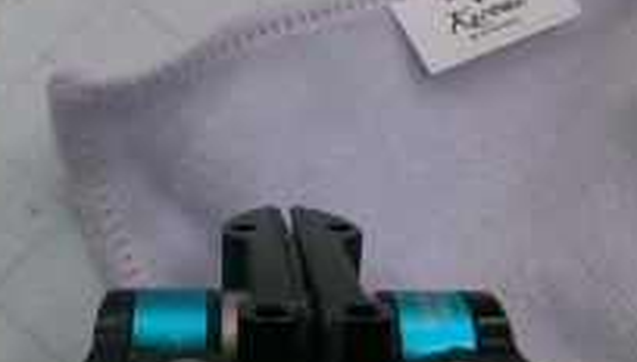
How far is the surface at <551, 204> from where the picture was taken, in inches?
approximately 4.5 inches
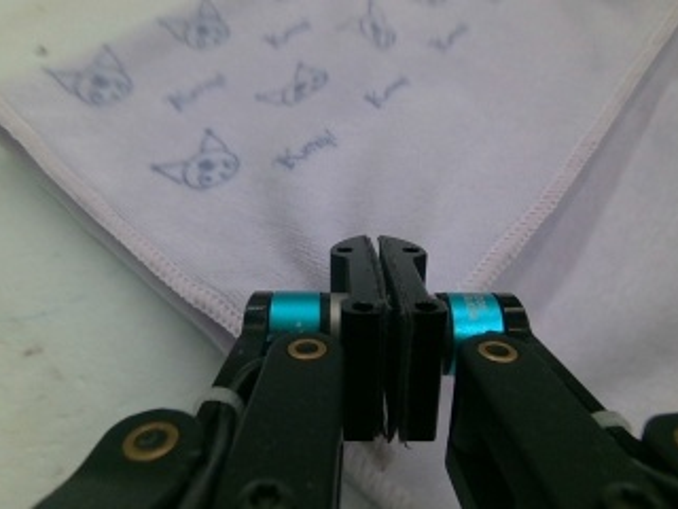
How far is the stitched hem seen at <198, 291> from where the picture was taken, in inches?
approximately 4.7 inches
